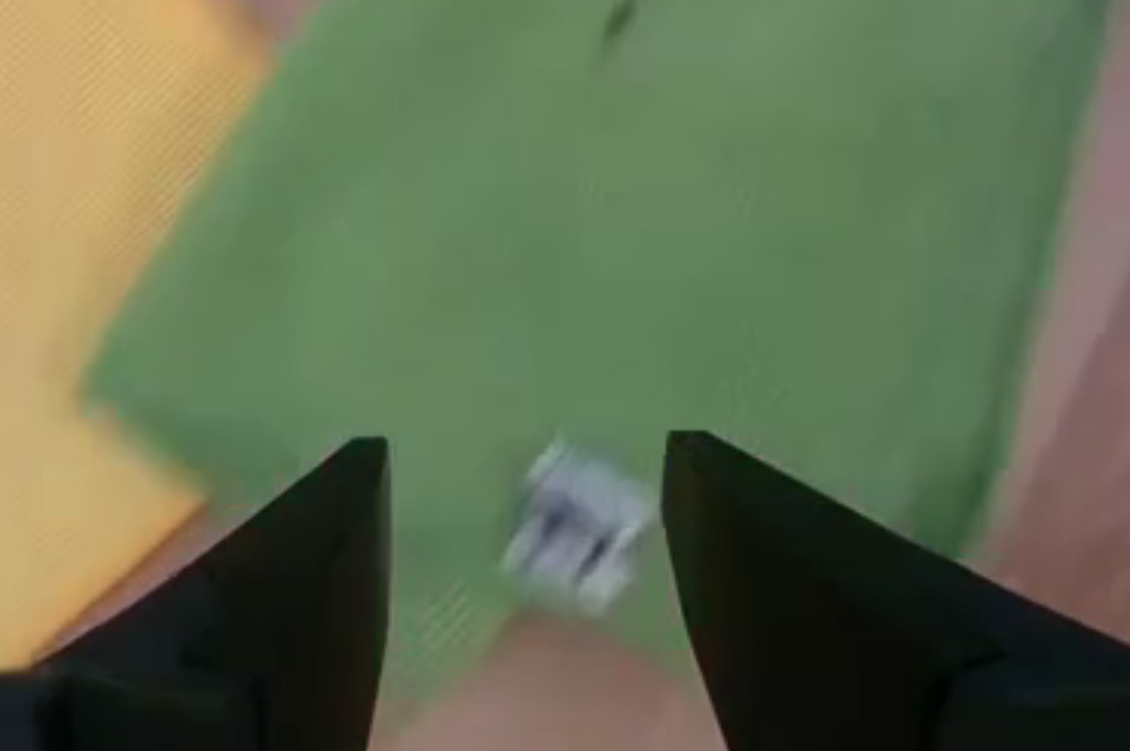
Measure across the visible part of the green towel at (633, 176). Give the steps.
Actual size ≈ 15.9 cm
Edge pixels: (275, 77), (1040, 289)
Size in the image = √((1040 - 275)² + (289 - 77)²) = 794 px
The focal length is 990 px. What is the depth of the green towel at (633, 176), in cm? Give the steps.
Depth = focal length · actual size / size in the image = 990 · 15.9 / 794 = 19.8 cm
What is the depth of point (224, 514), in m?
0.204
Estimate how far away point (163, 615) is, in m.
0.065
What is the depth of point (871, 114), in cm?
19.8
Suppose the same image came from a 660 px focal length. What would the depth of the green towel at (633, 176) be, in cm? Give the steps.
Depth = focal length · actual size / size in the image = 660 · 15.9 / 794 = 13.2 cm
